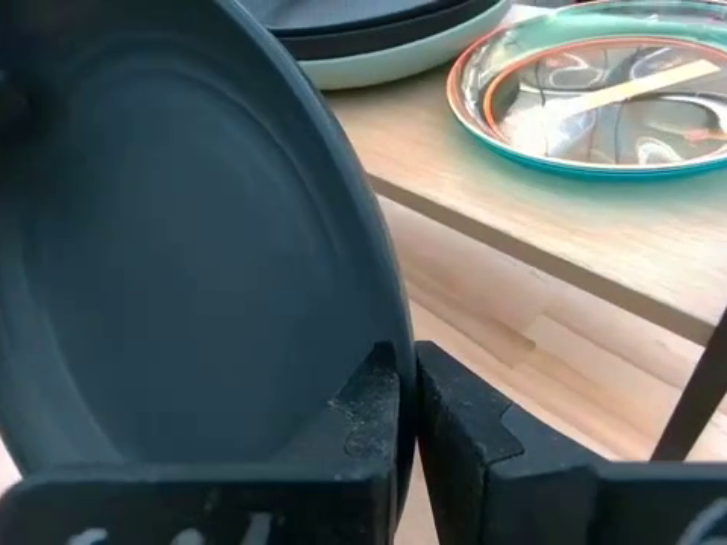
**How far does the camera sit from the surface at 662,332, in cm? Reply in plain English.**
The camera sees the surface at 662,332 at a depth of 31.3 cm.

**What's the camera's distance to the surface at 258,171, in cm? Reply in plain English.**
From the viewpoint of this photo, the surface at 258,171 is 12.4 cm away.

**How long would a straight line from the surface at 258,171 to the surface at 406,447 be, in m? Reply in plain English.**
Straight-line distance, the surface at 258,171 to the surface at 406,447: 0.075 m.

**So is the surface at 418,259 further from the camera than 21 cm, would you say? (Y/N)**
Y

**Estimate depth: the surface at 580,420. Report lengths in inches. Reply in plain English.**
The surface at 580,420 sits 11.2 in from the camera.

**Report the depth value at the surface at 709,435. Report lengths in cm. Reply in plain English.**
From the lens, the surface at 709,435 is about 26.6 cm away.

